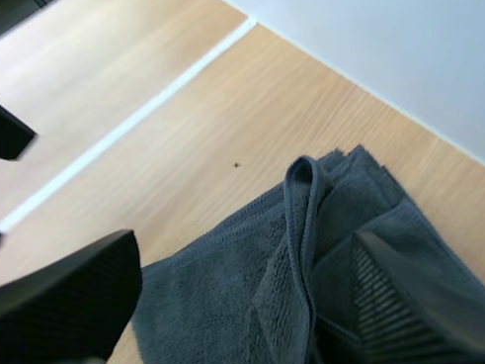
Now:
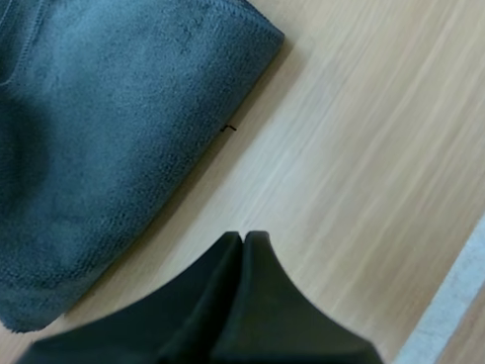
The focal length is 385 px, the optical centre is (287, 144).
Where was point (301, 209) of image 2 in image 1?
out of view
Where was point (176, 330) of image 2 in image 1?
on the gripper
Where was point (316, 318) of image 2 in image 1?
on the gripper
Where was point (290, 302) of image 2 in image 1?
on the gripper
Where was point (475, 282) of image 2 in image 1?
out of view
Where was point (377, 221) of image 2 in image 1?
out of view
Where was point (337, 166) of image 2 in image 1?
out of view
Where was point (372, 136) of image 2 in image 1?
out of view
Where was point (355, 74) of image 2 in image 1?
out of view
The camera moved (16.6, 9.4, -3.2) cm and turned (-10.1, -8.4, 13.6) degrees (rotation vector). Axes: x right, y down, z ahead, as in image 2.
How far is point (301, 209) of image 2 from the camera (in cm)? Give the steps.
Same point in image 1: out of view, so can't triangulate
Estimated depth ≈ 17.7 cm
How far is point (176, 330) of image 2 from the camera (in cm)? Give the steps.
Same point in image 1: it moves with the camera, so can't triangulate
Estimated depth ≈ 5.9 cm
